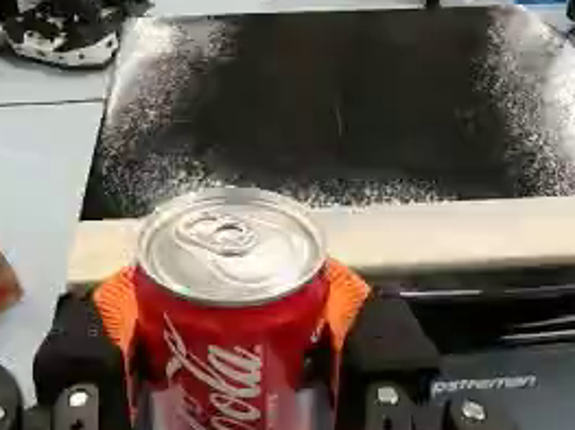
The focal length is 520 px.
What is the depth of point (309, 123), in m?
0.42
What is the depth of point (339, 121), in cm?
42.1
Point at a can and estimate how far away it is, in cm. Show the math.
Position in the image: (230, 258)
Edge pixels: (145, 360), (307, 360)
Span in the image = 307 - 145 = 162 px
Physical span ~ 4.8 cm
Depth = focal length * physical span / span in the image = 520 * 4.8 / 162 = 15.4 cm
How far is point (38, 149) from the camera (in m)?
1.75
